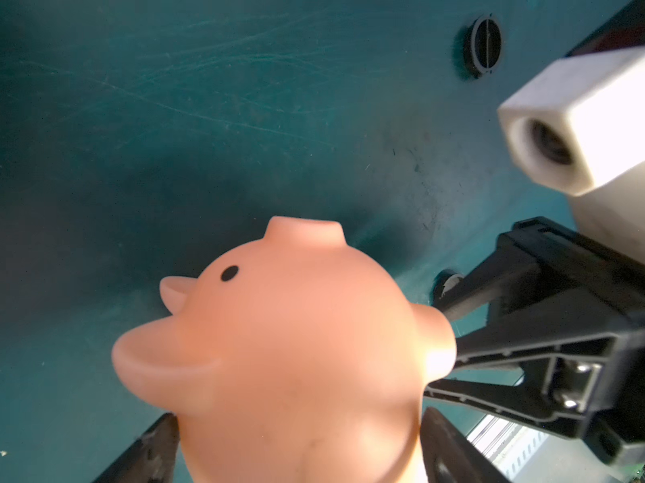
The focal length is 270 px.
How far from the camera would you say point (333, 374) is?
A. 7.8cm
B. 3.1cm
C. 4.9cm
A.
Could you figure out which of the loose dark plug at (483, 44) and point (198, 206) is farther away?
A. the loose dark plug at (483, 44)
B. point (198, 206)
A.
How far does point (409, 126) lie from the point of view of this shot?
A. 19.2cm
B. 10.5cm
A.
